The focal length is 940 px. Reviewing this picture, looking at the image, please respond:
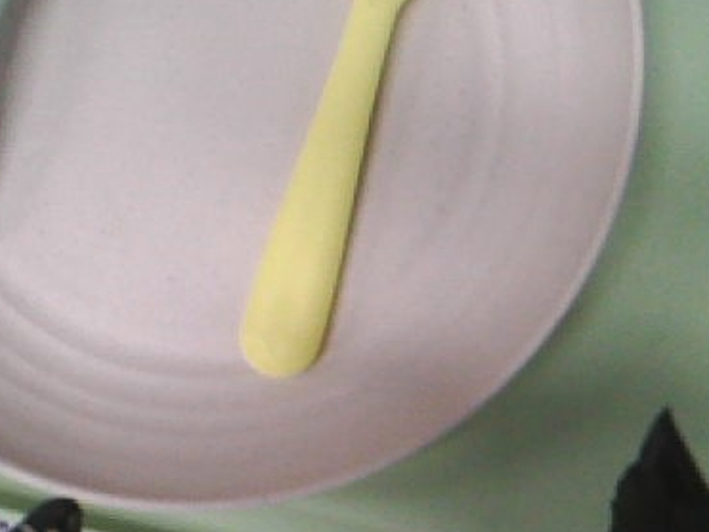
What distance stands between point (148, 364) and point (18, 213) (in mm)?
55

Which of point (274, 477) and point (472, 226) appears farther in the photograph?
point (472, 226)

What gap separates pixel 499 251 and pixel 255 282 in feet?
0.221

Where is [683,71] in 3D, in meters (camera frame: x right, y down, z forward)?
(0.092, -0.054, 0.270)

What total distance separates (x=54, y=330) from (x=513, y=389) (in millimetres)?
127

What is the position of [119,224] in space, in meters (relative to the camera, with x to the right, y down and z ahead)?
(-0.065, -0.011, 0.260)

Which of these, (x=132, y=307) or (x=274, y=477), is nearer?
(x=274, y=477)

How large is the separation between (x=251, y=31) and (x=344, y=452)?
0.120 meters

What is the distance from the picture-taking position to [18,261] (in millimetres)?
257

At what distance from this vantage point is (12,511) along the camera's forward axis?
25.1 centimetres

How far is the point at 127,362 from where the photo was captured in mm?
255

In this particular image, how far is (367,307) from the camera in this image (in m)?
0.260

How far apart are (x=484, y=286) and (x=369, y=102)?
59mm

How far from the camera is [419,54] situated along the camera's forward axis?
10.58 inches

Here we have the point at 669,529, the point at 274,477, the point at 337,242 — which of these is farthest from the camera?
the point at 337,242

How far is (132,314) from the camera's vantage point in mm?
257

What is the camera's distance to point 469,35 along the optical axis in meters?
0.270

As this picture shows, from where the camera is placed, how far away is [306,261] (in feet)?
0.840

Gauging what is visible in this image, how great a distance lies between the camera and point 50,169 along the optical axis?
0.260 m

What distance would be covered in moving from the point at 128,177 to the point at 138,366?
0.172 feet

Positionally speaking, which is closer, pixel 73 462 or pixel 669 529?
pixel 669 529

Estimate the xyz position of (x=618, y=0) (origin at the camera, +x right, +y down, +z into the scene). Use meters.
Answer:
(0.068, -0.068, 0.250)

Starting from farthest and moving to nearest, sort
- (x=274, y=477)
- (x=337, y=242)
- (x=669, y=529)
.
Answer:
(x=337, y=242)
(x=274, y=477)
(x=669, y=529)
